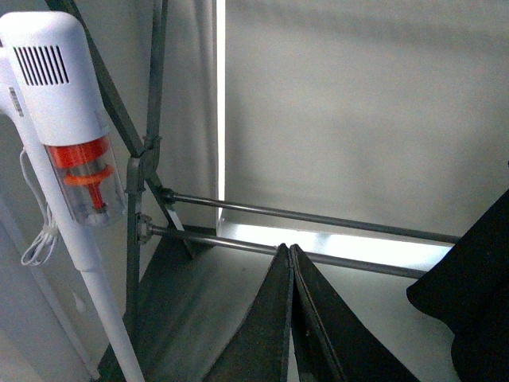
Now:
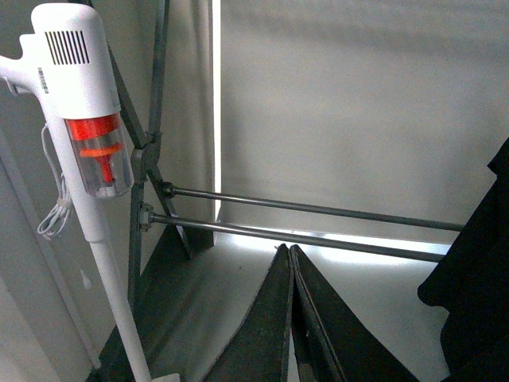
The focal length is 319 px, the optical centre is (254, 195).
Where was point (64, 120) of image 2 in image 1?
[44, 146]
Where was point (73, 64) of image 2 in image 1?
[49, 84]
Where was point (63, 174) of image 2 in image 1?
[46, 201]
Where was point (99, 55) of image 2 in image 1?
[81, 72]
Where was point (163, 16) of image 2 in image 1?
[159, 10]
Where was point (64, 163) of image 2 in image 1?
[47, 191]
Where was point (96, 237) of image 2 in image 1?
[87, 266]
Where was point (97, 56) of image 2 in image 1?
[78, 75]
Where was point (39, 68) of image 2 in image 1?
[10, 88]
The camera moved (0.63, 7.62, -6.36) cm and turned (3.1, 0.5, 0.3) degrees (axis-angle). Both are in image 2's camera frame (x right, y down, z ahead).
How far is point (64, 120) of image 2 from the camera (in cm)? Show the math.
In image 1: (44, 146)
Lens distortion: small
Corrected for the turn = (44, 146) rotated by (-3.1, -0.5, -0.3) degrees = (41, 164)
Shift in y = 164 − 120 = 44 px
Pixels from centre = 164 − 195 = -31 px
Depth = (focal length × move down − pixels from centre × move ahead) ÷ shift = (319 × 7.62 − (-31) × (-6.36)) ÷ 44 = (2430.78 − 197.16) ÷ 44 = 2233.62 ÷ 44 = 50.8 cm
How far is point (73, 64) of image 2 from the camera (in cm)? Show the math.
In image 1: (49, 84)
Lens distortion: small
Corrected for the turn = (49, 84) rotated by (-3.1, -0.5, -0.3) degrees = (48, 104)
Shift in y = 104 − 64 = 40 px
Pixels from centre = 104 − 195 = -91 px
Depth = (focal length × move down − pixels from centre × move ahead) ÷ shift = (319 × 7.62 − (-91) × (-6.36)) ÷ 40 = (2430.78 − 578.76) ÷ 40 = 1852.02 ÷ 40 = 46.3 cm
